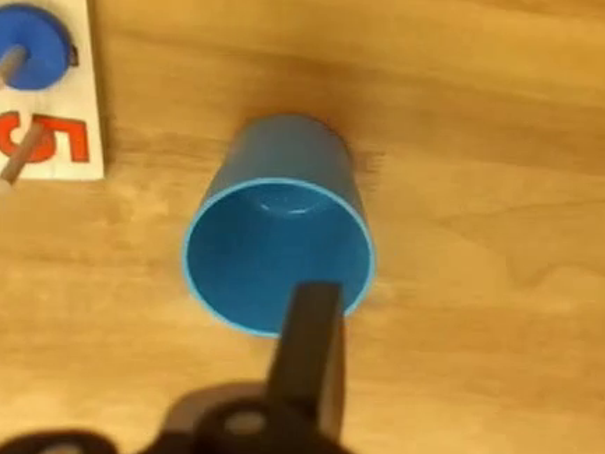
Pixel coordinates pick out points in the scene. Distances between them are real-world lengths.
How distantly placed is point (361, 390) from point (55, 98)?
0.223 meters

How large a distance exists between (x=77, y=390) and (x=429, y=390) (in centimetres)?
18.9

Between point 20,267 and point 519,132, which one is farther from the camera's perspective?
point 20,267

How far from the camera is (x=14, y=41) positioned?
0.448 metres

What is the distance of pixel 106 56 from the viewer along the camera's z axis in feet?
1.544

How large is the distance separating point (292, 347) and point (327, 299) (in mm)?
15

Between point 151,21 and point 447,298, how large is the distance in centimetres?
20.2

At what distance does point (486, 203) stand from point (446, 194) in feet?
0.068

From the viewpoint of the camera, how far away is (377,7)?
17.69 inches

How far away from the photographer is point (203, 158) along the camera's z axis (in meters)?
0.494

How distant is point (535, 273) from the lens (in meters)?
0.518

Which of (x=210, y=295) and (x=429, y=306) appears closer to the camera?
(x=210, y=295)

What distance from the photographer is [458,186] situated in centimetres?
49.4

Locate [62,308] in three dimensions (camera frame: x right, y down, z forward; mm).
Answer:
(-120, 41, 543)

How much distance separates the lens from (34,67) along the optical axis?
455 mm

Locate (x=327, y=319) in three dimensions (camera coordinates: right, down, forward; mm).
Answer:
(4, 13, 141)

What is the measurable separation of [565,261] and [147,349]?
0.223 meters

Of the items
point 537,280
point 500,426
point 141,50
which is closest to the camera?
point 141,50

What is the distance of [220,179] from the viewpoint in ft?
1.406

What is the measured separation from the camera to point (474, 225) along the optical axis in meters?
0.505

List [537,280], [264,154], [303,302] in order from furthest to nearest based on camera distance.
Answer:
[537,280]
[264,154]
[303,302]

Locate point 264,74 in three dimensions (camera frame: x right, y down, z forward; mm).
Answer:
(-16, -69, 469)

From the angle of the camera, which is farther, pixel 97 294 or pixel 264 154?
pixel 97 294
